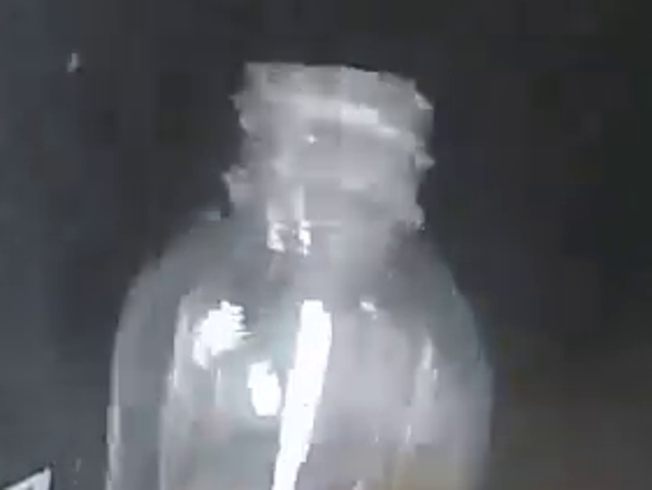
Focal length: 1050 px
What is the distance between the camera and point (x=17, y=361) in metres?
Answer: 0.140 metres
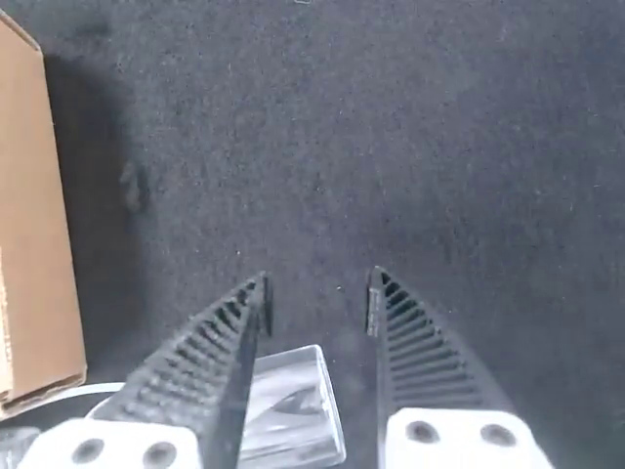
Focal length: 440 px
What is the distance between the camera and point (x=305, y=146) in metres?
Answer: 0.197 metres
